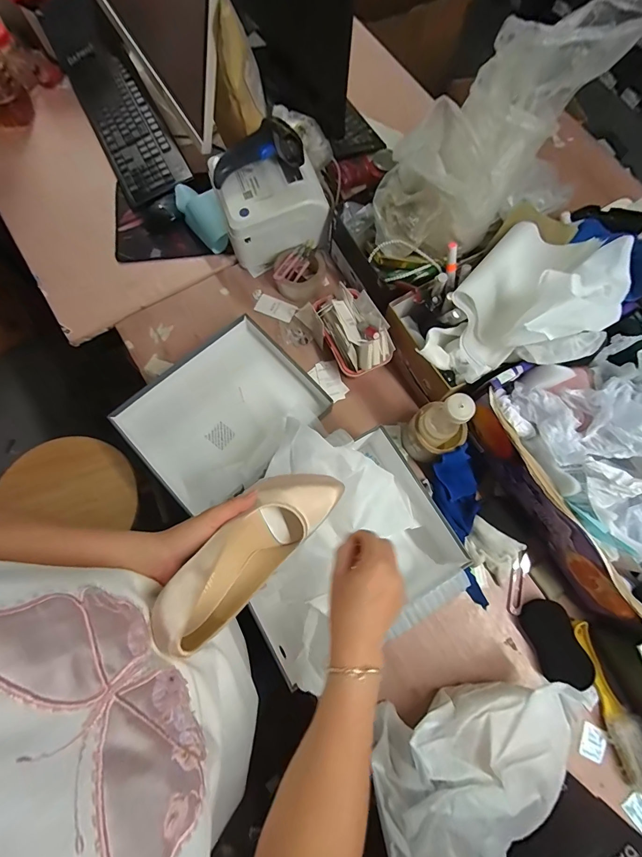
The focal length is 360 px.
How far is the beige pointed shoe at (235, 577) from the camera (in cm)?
40.5
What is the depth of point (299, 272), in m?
0.703
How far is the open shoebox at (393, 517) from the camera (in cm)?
52.5
